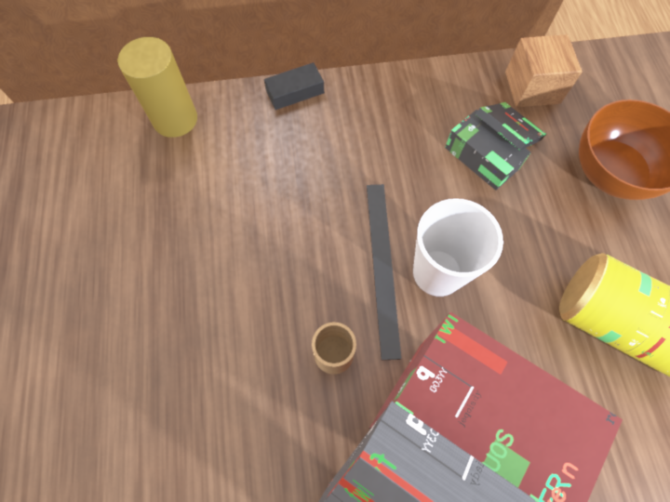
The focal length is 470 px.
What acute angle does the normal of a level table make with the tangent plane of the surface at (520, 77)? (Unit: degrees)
0°
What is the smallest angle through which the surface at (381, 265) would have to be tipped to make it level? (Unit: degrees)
0°
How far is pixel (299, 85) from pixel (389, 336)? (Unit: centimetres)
28.1cm
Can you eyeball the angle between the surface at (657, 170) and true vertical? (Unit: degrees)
42°
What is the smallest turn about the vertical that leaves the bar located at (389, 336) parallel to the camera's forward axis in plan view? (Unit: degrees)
3°
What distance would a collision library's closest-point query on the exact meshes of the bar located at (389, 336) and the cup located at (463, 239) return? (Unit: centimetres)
1.9cm
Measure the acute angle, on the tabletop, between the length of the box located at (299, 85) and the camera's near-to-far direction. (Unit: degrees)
66°
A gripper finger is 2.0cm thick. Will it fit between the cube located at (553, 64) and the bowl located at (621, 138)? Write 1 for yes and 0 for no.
1
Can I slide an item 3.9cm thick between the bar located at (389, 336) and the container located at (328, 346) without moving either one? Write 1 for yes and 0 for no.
0
